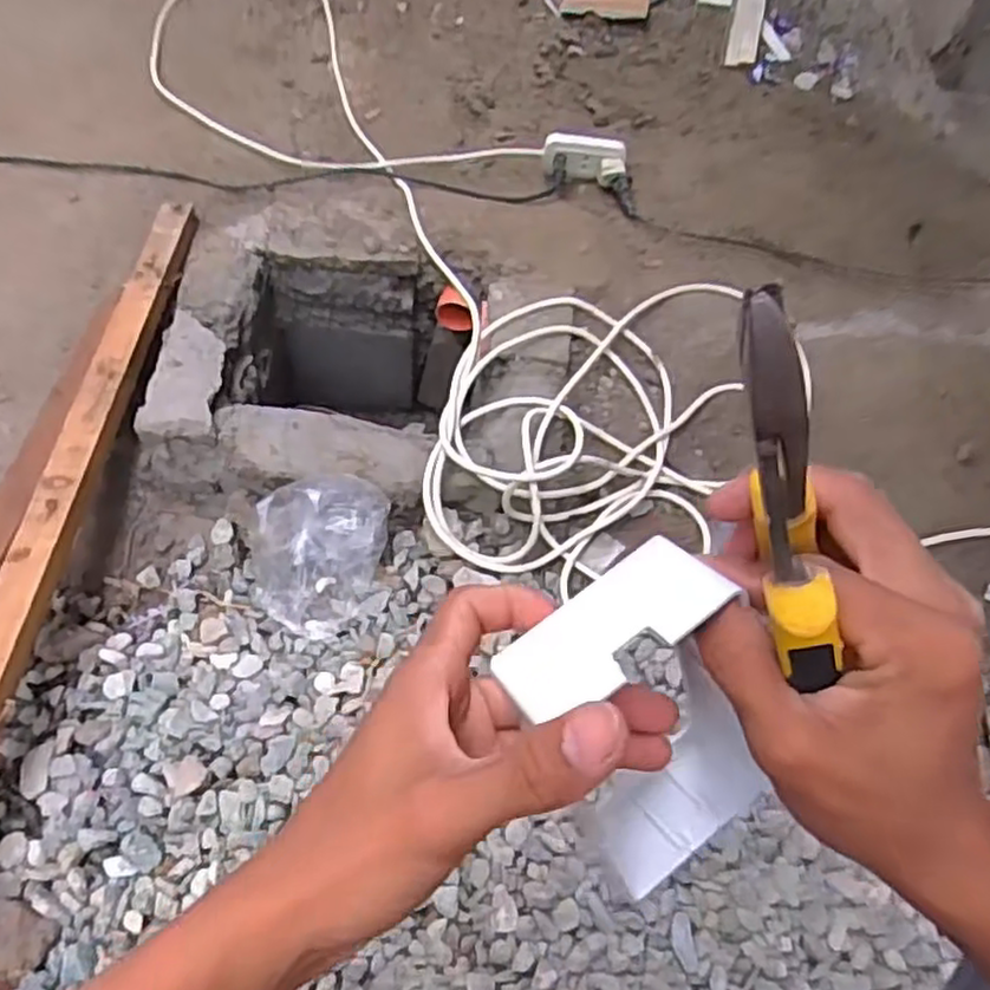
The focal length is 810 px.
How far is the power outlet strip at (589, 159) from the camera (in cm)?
119.8
